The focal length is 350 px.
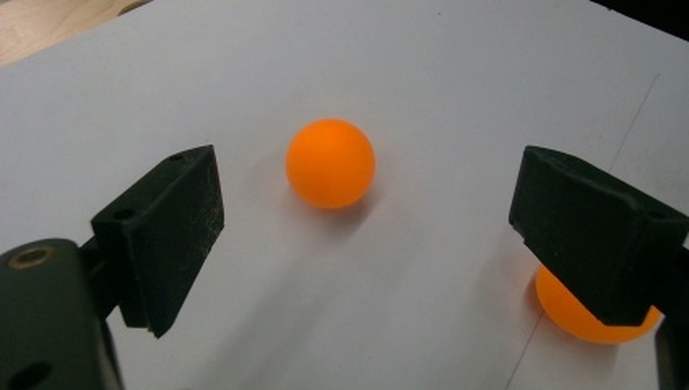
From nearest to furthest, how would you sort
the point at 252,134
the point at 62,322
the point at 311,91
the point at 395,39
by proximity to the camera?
the point at 62,322, the point at 252,134, the point at 311,91, the point at 395,39

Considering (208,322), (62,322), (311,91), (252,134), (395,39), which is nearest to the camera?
(62,322)

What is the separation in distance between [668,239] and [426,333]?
3.81 inches

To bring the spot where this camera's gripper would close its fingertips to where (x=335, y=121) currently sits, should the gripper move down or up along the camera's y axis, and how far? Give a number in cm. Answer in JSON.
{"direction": "up", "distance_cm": 2.7}

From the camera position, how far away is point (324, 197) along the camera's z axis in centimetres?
14.7

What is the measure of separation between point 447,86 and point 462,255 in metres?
0.11

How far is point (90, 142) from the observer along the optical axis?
0.18 meters

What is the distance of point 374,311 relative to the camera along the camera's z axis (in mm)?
146

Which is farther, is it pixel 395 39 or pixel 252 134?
pixel 395 39

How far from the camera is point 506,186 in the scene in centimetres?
18.5

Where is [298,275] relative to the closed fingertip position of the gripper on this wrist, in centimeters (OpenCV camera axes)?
(-2.4, 3.9, 4.3)

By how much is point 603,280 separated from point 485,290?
8.8 cm

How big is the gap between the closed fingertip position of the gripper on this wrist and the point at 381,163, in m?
0.08

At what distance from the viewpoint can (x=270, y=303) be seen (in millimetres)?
143

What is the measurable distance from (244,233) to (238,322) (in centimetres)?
3.9

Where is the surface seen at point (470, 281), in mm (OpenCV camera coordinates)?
(56, 38, 156)

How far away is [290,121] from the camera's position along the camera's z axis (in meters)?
0.20

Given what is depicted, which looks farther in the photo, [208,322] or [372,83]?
[372,83]

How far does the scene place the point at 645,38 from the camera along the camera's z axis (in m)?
0.27

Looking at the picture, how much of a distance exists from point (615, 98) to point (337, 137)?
0.21 m

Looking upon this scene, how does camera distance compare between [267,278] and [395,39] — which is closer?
[267,278]

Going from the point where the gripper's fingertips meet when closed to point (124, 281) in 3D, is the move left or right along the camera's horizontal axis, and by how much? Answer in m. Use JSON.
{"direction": "left", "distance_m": 0.047}

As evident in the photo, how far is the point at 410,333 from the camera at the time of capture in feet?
0.47

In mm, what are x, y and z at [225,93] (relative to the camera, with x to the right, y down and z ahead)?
(-68, -58, 201)

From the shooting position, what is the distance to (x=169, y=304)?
0.245 feet

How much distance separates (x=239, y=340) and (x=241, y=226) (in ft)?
0.16

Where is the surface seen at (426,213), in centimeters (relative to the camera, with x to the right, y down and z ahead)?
(4.0, 0.9, 17.2)
